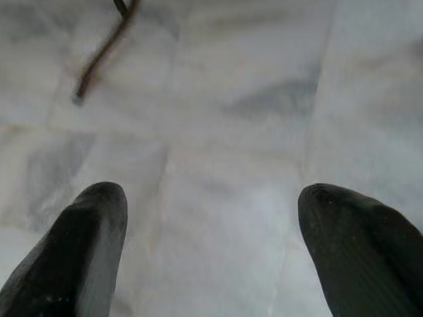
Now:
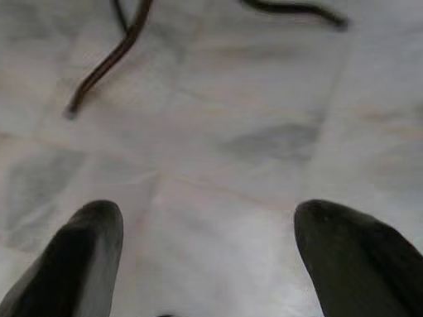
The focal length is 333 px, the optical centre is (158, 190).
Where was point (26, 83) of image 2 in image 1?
[31, 77]
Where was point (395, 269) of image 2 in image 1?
on the gripper
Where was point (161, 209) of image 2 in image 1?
[174, 175]
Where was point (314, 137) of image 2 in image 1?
[314, 89]
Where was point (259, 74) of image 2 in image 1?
[252, 40]
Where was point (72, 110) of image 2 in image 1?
[78, 96]
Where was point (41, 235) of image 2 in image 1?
hidden
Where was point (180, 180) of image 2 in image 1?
[188, 146]
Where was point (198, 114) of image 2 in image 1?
[198, 84]
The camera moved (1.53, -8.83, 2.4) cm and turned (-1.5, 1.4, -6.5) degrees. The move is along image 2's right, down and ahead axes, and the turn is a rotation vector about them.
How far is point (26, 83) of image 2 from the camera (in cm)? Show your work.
Match in image 1: (31, 77)
Lens distortion: small
Corrected for the turn = (31, 77) rotated by (1.5, -1.4, 6.5) degrees = (35, 52)
Parallax in y = 52 - 83 = -31 px
Pixels from centre = 52 - 190 = -138 px
Depth = (focal length * move down - pixels from centre * move ahead) / parallax = (333 * (-8.83) - (-138) * 2.4) / (-31) = (-2940.39 - (-331.2)) / (-31) = -2609.19 / (-31) = 84.2 cm
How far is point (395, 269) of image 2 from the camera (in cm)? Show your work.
Match in image 1: it moves with the camera, so can't triangulate
Estimated depth ≈ 6.0 cm
